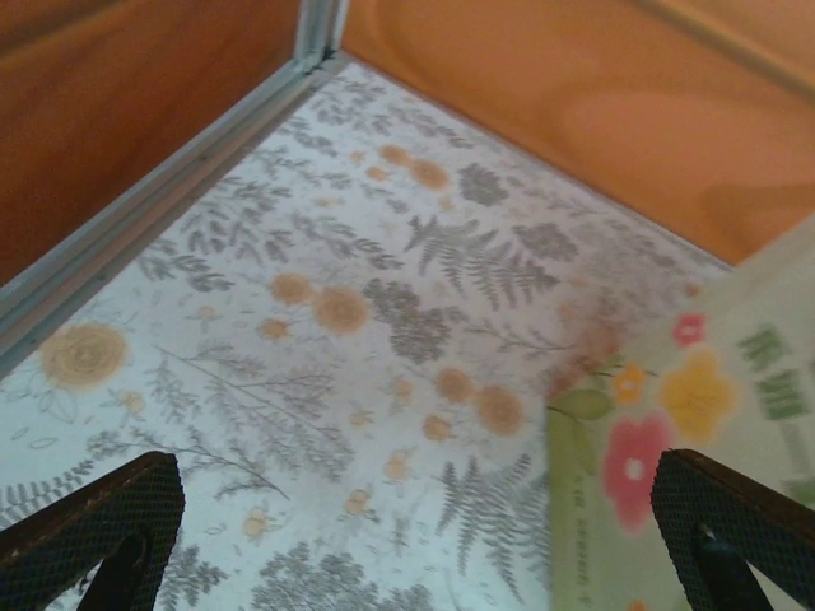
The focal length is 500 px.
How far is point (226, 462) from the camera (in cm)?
30.6
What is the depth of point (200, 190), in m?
0.411
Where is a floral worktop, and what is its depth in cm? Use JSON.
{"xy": [320, 320], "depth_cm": 38.0}
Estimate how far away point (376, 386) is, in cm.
36.5
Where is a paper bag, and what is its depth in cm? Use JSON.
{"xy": [694, 421], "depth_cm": 24.6}
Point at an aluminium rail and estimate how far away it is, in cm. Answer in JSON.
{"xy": [167, 191], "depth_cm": 41.8}
